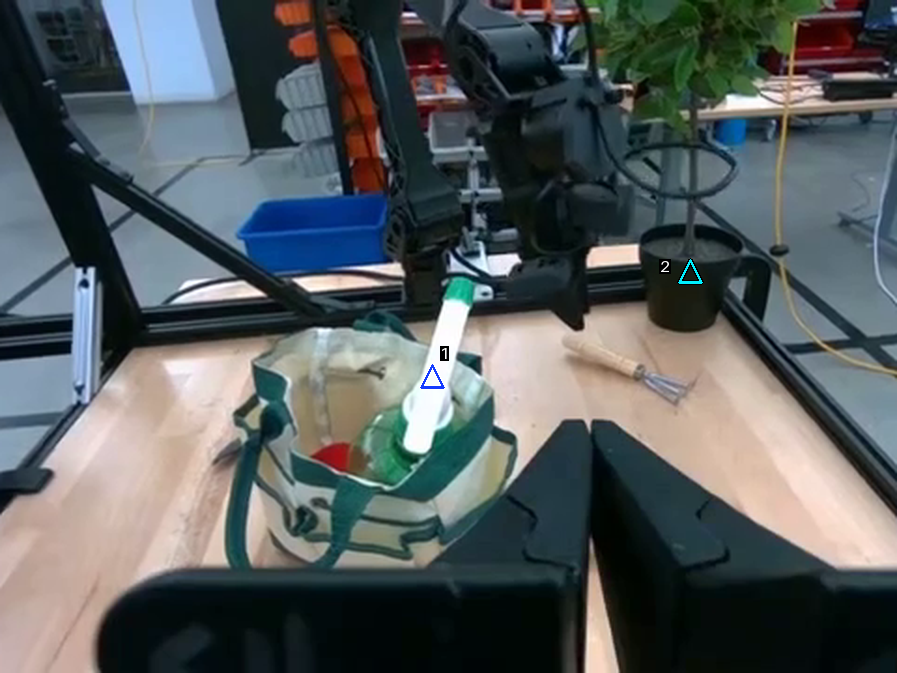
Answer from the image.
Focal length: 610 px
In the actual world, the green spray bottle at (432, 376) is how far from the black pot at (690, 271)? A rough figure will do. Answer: 43 cm
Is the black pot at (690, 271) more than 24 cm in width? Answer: nope
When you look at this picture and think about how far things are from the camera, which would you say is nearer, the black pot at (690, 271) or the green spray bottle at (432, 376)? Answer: the green spray bottle
